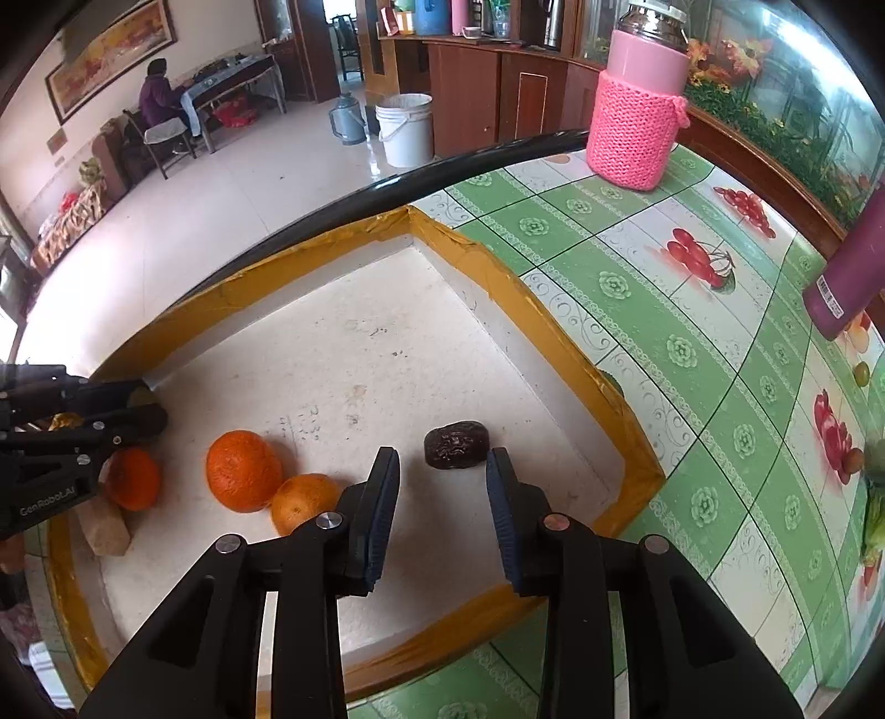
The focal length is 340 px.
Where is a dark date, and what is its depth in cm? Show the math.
Location: (457, 444)
Edge pixels: (423, 448), (489, 442)
Span in pixels = √((489 − 423)² + (448 − 442)²) = 66 px
True span ≈ 2.6 cm
Depth = focal length × true span / span in pixels = 340 × 2.6 / 66 = 13.4 cm
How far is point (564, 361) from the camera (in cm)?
12.0
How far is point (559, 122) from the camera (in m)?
0.978
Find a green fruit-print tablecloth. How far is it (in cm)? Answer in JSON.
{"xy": [692, 354], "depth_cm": 16.0}
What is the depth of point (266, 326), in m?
0.179
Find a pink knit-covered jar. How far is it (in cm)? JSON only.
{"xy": [636, 122], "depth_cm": 18.1}
